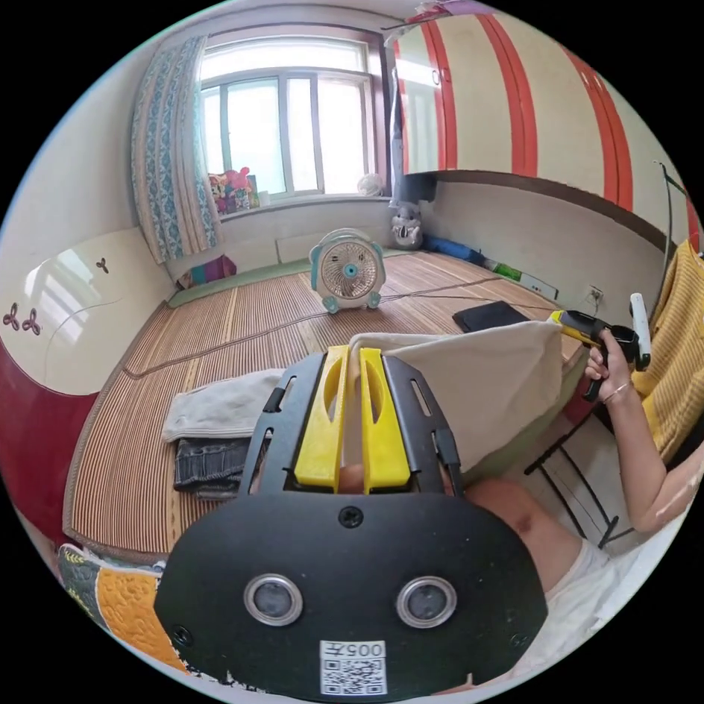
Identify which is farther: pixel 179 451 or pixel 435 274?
pixel 435 274

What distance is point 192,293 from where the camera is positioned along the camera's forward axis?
4.251 feet

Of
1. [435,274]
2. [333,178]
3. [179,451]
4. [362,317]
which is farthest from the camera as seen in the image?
[333,178]

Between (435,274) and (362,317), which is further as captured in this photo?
(435,274)

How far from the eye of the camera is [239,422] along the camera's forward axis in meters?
0.416

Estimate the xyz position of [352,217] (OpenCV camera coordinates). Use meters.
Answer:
(0.001, -1.213, 1.677)

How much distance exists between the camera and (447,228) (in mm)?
1696

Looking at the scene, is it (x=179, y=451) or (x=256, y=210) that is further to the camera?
(x=256, y=210)

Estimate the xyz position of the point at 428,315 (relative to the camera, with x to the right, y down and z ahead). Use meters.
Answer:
(0.329, -0.157, 0.864)

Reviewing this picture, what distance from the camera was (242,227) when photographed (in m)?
1.375

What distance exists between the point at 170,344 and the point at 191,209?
104.1 cm

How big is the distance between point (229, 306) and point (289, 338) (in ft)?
1.915

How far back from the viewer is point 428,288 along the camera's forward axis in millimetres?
1097

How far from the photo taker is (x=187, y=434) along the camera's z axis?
0.385 metres

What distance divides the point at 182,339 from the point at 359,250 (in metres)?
0.929

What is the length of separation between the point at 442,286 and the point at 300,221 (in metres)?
1.263

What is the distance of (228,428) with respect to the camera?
0.405 m

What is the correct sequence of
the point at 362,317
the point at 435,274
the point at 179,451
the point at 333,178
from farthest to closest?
the point at 333,178 → the point at 435,274 → the point at 362,317 → the point at 179,451

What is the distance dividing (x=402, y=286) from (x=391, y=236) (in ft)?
3.469

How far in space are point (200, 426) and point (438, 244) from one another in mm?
2095

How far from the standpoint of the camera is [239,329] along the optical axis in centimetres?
86.7

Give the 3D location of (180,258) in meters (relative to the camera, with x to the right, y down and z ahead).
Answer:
(-1.369, -0.756, 1.242)

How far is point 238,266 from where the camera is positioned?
1.515m
